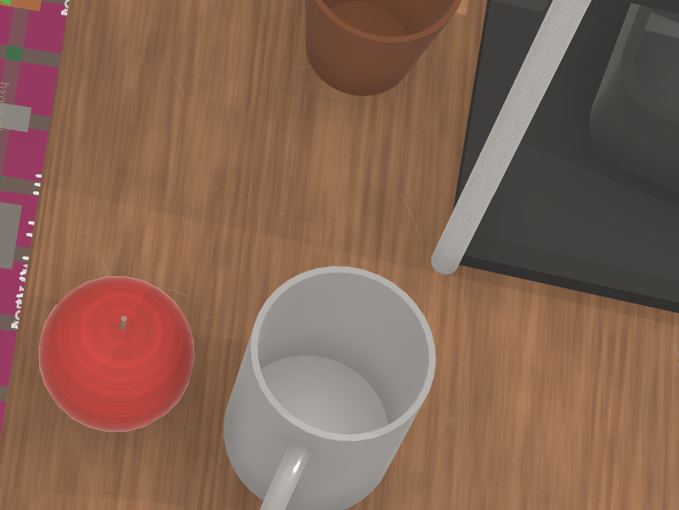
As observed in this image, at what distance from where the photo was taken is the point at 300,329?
3.746ft

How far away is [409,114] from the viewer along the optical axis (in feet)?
4.071

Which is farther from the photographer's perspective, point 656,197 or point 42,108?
point 42,108

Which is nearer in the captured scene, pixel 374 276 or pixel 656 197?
pixel 374 276

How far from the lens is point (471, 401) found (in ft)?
3.883

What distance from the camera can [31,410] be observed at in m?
1.147

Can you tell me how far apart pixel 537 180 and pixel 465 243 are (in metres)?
0.069

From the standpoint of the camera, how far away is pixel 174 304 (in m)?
1.125

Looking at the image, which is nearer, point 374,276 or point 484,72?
point 374,276

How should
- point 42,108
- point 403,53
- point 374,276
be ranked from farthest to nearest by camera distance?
1. point 42,108
2. point 403,53
3. point 374,276

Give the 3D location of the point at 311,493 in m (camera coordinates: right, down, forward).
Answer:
(-0.013, 0.108, 1.119)

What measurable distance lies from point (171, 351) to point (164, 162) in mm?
135

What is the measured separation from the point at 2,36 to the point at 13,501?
831mm

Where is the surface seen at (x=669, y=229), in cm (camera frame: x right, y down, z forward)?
(16.3, -1.3, 122.4)

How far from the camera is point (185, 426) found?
1.156 m

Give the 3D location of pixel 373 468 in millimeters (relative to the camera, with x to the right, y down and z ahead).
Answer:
(15, 96, 1106)

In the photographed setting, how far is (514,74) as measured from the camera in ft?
4.088

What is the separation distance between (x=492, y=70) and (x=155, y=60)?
169 mm

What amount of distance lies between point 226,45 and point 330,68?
5.8 cm

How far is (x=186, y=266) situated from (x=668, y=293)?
0.236m

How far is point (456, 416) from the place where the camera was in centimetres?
117.9

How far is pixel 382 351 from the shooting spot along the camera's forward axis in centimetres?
113.8

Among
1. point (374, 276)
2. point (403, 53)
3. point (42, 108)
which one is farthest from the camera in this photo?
point (42, 108)
